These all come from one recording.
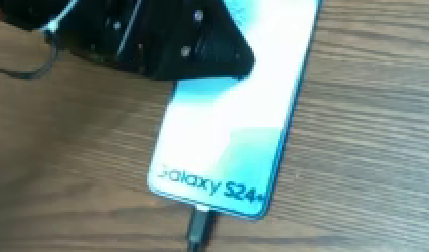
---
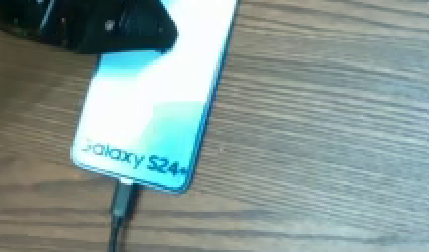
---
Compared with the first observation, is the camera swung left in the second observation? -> no
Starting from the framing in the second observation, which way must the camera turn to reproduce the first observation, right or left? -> left
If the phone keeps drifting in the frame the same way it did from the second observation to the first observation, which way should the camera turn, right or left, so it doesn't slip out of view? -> right
